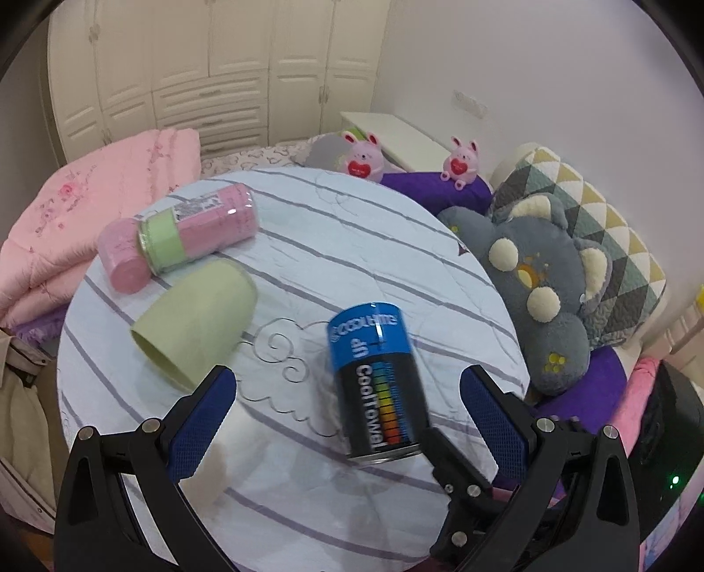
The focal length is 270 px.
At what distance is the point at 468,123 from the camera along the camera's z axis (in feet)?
3.474

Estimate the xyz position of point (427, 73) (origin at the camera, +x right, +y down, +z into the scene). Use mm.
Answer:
(471, -1253, 1153)

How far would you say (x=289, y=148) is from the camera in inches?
55.36

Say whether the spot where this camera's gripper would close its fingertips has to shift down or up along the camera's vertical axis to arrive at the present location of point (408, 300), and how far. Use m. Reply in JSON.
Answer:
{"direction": "up", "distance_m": 0.023}

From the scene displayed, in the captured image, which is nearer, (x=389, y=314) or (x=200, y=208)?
(x=389, y=314)

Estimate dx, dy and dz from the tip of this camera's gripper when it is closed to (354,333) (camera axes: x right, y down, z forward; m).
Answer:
(0.006, -0.004, 0.060)

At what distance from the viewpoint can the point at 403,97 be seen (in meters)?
1.414

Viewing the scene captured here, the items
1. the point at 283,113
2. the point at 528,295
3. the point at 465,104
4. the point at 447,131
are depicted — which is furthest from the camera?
the point at 283,113

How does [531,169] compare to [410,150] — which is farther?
[410,150]

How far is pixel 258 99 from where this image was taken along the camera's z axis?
1433 millimetres

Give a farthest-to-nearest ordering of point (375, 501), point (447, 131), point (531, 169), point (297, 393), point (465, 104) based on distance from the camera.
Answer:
point (447, 131) > point (465, 104) > point (531, 169) > point (297, 393) > point (375, 501)

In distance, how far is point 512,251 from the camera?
0.640 m

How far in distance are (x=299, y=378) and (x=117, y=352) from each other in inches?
7.63

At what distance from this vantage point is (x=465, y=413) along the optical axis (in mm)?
211

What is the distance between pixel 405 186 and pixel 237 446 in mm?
726

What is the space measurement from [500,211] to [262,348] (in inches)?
33.52

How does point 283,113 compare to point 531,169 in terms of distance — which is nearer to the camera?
point 531,169

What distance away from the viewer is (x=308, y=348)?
0.238 meters

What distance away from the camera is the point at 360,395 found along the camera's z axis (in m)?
0.166

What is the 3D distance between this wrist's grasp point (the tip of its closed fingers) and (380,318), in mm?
70

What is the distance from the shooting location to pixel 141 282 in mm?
243

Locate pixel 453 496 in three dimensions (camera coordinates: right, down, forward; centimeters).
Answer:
(5.0, 9.5, 9.0)

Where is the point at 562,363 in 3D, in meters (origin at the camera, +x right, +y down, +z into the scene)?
(0.516, 0.175, 0.476)

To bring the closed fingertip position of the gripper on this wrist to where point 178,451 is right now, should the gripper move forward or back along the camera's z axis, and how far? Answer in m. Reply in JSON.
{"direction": "back", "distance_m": 0.072}

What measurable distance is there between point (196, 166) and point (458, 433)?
122.3 cm

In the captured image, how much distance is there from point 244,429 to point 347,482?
3.56 inches

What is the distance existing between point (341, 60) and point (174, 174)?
4.758ft
